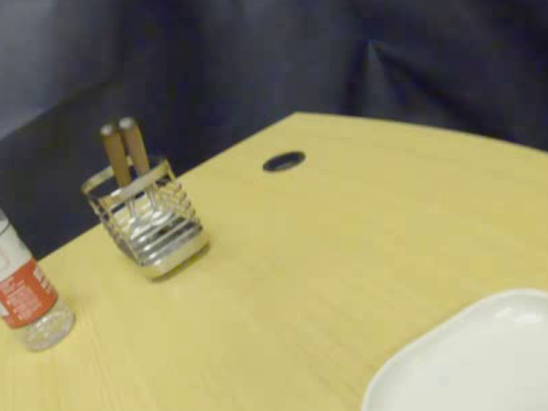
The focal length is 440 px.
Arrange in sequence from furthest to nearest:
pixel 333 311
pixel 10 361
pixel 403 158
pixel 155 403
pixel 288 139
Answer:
pixel 288 139 > pixel 403 158 > pixel 10 361 > pixel 333 311 > pixel 155 403

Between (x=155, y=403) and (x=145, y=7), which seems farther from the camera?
(x=145, y=7)

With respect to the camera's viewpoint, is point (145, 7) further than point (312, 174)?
Yes

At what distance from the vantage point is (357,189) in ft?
1.449

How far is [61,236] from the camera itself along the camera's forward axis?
698 mm

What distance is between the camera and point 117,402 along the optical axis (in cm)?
25.5

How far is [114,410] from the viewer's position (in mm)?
246

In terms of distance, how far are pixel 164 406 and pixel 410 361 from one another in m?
0.156

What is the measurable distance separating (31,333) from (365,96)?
93.3 centimetres

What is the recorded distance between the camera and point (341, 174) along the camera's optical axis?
489mm

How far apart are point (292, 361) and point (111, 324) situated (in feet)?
0.623

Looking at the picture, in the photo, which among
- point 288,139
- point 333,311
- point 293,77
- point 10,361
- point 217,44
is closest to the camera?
point 333,311

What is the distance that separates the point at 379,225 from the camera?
0.366 meters

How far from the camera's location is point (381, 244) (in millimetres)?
339

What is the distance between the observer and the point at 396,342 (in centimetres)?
24.0

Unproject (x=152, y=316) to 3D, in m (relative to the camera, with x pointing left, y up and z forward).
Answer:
(0.101, -0.107, 0.346)

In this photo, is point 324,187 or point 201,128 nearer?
point 324,187

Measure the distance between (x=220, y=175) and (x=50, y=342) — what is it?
37.5cm

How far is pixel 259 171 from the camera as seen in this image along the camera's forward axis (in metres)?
0.594

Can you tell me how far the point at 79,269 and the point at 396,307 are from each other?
1.331 feet

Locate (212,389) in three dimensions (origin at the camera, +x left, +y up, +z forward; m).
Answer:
(0.032, -0.128, 0.245)

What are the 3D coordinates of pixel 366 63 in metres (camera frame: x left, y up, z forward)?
(-0.267, 0.396, 1.002)

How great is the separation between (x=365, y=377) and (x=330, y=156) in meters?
0.373
